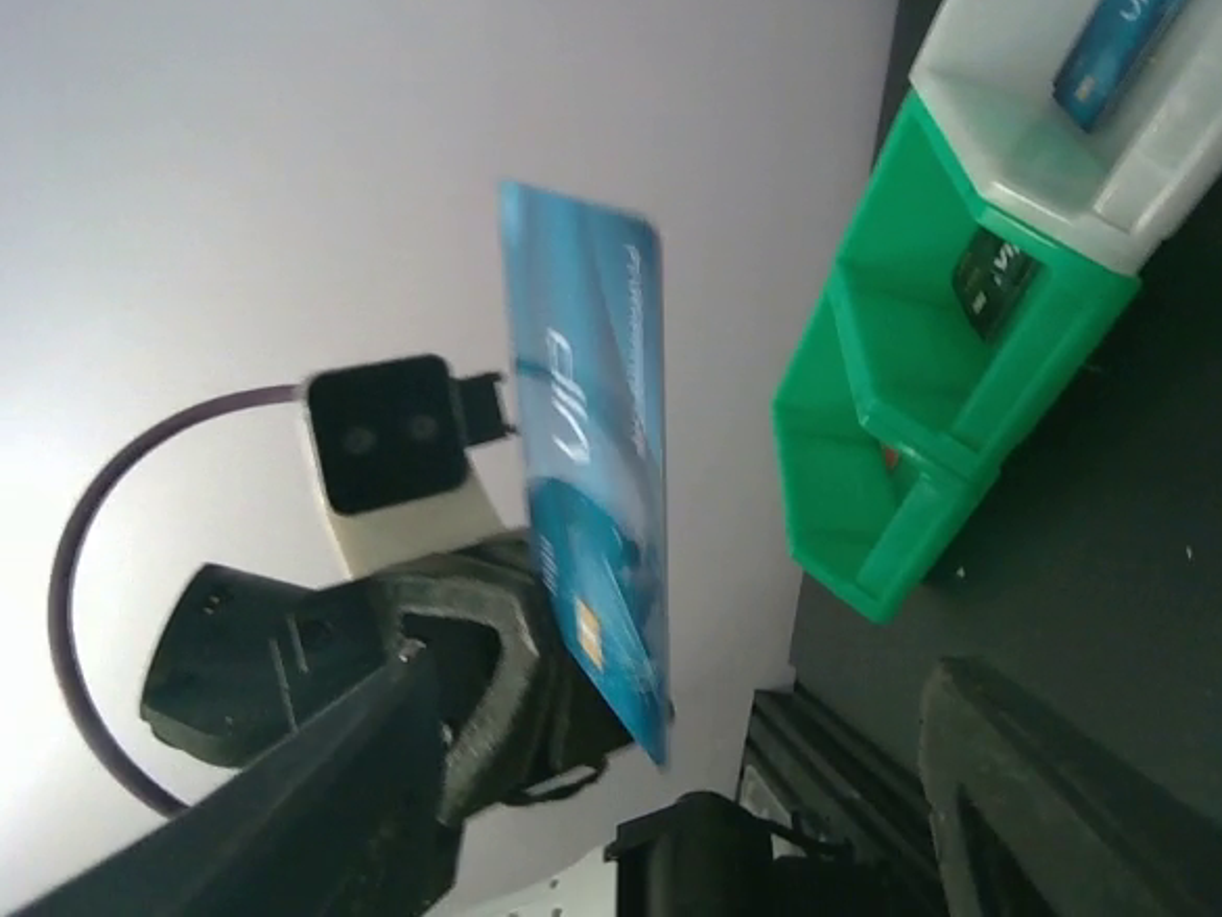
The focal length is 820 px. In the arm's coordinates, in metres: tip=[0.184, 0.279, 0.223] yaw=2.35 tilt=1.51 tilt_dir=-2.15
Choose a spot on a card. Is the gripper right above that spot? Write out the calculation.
Card: pixel (581, 260)
Spot straight below the gripper: right of the image
Offset right in the image ≈ 0.028 m (measured in the arm's xy plane; from this camera angle, the point appears left of the landing spot)
Offset up in the image ≈ 0.048 m
Image right, in the arm's axes = (cos(yaw), sin(yaw)) = (cos(2.35), sin(2.35)) = (-0.703, 0.711)
Image up, in the arm's axes = (-sin(yaw), cos(yaw)) = (-0.711, -0.703)
Move = offset right × image right + offset up × image up = 0.028 × (-0.703, 0.711) + 0.048 × (-0.711, -0.703) = (-0.054, -0.014) m
Goal = tip + move = (0.184, 0.279) + (-0.054, -0.014) = (0.130, 0.265) m
Distance to move = √((-0.054)² + (-0.014)²) = 0.056 m
Lined up (within 0.02 m)? 0.056 ≥ 0.02, so no
